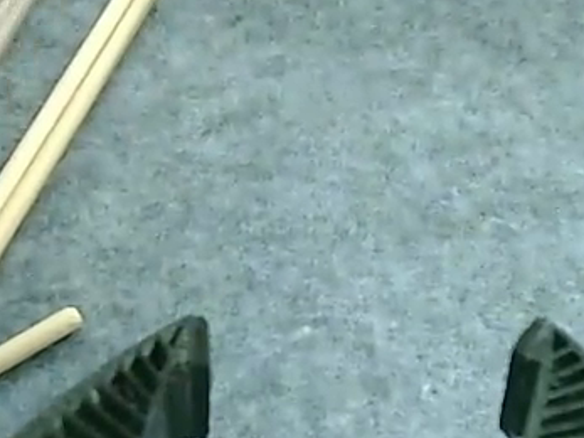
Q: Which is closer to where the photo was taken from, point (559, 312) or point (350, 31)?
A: Point (559, 312)
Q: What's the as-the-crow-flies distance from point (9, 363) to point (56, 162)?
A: 55 mm
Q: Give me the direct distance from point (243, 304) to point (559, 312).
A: 82 mm
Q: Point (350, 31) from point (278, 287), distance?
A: 89 mm
